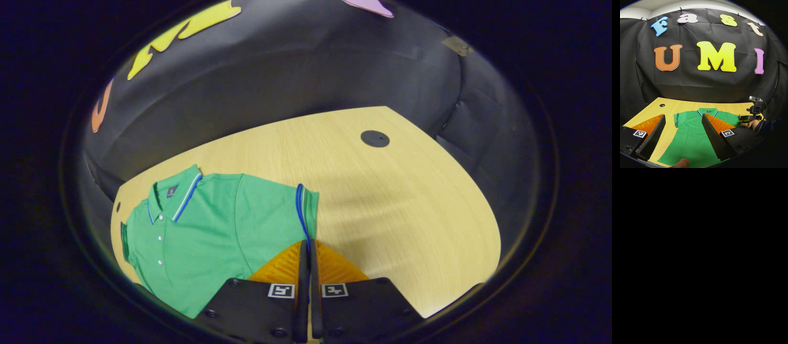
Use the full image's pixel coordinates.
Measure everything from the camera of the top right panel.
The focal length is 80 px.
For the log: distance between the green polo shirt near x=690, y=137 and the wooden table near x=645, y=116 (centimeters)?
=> 36.4 centimeters
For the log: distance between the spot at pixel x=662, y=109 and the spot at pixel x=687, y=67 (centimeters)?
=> 46.8 centimeters
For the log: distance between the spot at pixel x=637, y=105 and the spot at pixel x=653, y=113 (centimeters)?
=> 40.5 centimeters
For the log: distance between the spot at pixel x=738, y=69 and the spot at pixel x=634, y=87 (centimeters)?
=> 107.4 centimeters
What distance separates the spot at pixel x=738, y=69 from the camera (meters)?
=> 0.618 meters
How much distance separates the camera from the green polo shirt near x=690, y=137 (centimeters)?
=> 30.2 centimeters
